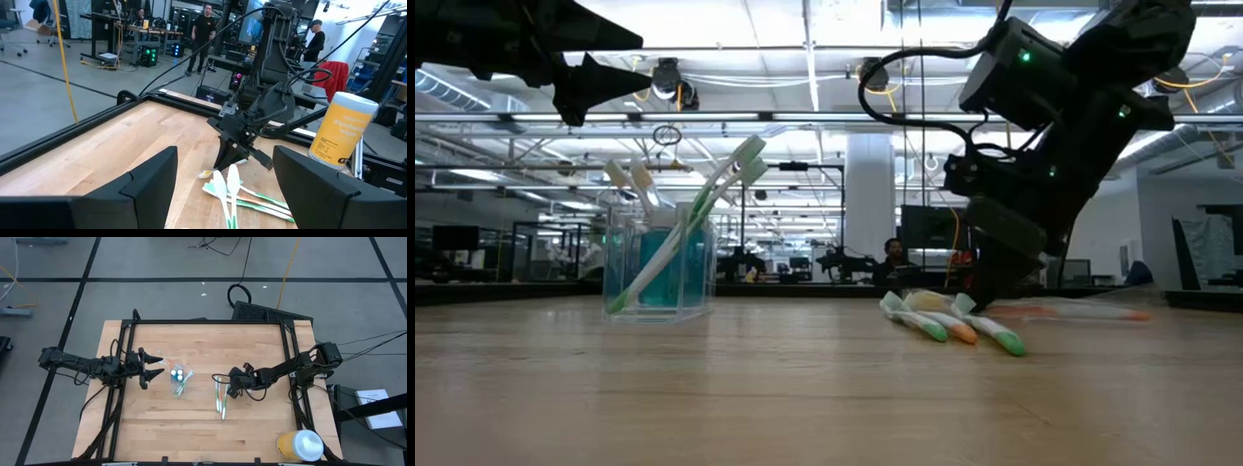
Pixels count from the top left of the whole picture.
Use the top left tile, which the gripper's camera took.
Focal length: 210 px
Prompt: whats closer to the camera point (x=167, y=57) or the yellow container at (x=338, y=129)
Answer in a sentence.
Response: Weighing point (x=167, y=57) against the yellow container at (x=338, y=129) for camera distance, the nearer is the yellow container at (x=338, y=129).

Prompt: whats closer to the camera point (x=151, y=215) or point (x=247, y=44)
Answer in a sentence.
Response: Weighing point (x=151, y=215) against point (x=247, y=44) for camera distance, the nearer is point (x=151, y=215).

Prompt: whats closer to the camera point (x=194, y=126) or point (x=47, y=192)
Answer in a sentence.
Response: Weighing point (x=194, y=126) against point (x=47, y=192) for camera distance, the nearer is point (x=47, y=192).

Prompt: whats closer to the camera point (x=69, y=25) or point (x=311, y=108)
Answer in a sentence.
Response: Weighing point (x=69, y=25) against point (x=311, y=108) for camera distance, the nearer is point (x=311, y=108).

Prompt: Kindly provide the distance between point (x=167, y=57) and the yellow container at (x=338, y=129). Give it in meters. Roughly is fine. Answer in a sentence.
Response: The segment joining point (x=167, y=57) and the yellow container at (x=338, y=129) has a length of 5.72 m.

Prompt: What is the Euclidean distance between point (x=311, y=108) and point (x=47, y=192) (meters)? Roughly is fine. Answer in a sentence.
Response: From point (x=311, y=108) to point (x=47, y=192) it is 1.21 m.

